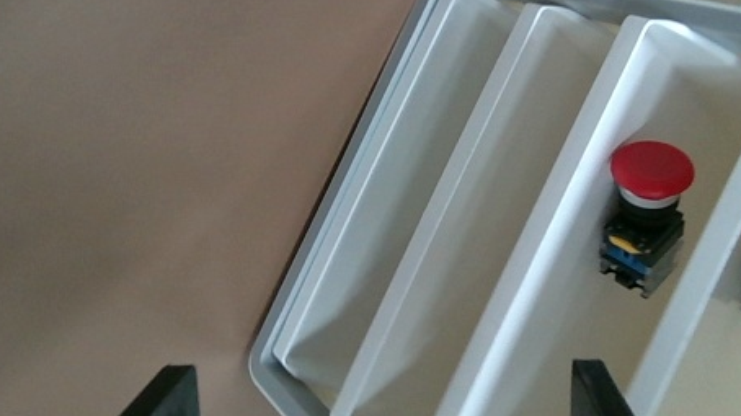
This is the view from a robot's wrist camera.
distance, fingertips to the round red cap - 18.9 cm
